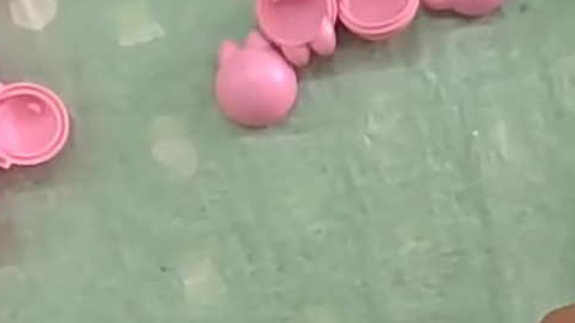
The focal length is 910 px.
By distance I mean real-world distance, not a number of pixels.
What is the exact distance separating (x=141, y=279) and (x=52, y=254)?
35 mm

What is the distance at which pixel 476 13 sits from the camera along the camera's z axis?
334 millimetres

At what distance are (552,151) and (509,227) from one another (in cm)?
3.3

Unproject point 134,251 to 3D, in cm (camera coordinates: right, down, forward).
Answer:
(-5.7, 3.3, 34.1)

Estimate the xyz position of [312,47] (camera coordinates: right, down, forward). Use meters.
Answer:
(0.009, -0.041, 0.328)

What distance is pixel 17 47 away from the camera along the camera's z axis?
348 mm

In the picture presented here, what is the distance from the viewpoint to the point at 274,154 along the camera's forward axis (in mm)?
340

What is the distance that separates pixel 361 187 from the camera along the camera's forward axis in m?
0.34

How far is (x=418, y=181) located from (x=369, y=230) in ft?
0.09

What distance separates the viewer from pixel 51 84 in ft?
1.14

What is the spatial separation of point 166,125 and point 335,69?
6.7 centimetres

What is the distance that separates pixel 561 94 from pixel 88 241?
18.4cm

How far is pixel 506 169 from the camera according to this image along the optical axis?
335 mm

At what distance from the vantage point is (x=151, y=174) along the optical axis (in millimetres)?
342

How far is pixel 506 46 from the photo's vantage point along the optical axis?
13.31 inches

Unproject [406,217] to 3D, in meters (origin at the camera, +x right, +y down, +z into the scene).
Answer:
(0.044, 0.021, 0.337)

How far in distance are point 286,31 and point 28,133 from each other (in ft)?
0.33

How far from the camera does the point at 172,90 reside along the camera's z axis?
1.128 feet
